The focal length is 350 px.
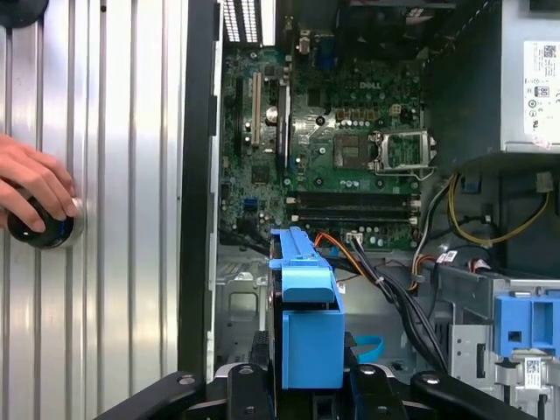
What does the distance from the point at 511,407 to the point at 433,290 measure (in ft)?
0.918

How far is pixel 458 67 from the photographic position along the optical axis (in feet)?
1.161

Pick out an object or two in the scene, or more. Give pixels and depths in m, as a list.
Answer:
- motherboard (332, 141): 0.425 m
- blue carrier (306, 328): 0.109 m
- black knob (54, 234): 0.403 m

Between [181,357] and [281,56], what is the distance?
0.352 m

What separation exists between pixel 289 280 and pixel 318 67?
37.7cm

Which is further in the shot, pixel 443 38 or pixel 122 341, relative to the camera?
pixel 122 341

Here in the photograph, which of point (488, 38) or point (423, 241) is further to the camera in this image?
point (423, 241)

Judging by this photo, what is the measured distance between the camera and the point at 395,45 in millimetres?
354

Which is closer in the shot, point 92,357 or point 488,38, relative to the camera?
point 488,38

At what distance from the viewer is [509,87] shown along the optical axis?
28.6 cm

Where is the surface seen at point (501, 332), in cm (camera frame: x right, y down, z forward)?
(17.6, 9.3, 27.0)

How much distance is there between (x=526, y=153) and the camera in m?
0.287

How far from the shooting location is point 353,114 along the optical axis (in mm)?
420

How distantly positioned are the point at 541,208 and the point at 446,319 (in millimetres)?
168

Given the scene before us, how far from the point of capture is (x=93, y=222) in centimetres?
43.8

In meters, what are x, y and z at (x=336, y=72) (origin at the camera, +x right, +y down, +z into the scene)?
(0.072, -0.175, 0.426)

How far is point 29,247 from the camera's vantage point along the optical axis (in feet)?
1.428

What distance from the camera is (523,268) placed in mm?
387
